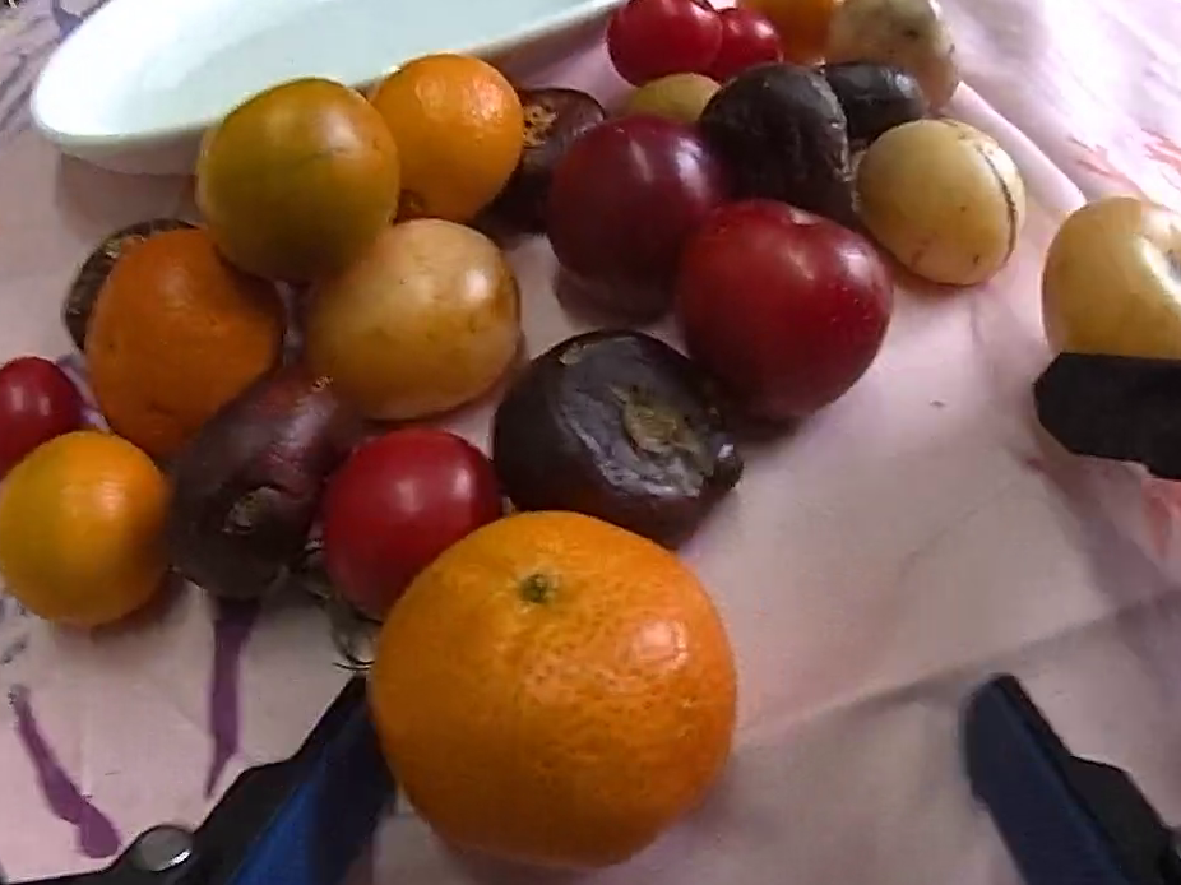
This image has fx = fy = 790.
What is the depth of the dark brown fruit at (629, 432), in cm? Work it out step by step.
Physical span ≈ 3.9 cm
Edges: (501, 401), (740, 460)
Span in pixels = sqrt((740 - 501)^2 + (460 - 401)^2) = 246 px
Distance = focal length * physical span / span in pixels = 790 * 3.9 / 246 = 12.5 cm
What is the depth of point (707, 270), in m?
0.13
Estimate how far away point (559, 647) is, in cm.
8.3
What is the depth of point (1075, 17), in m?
0.25
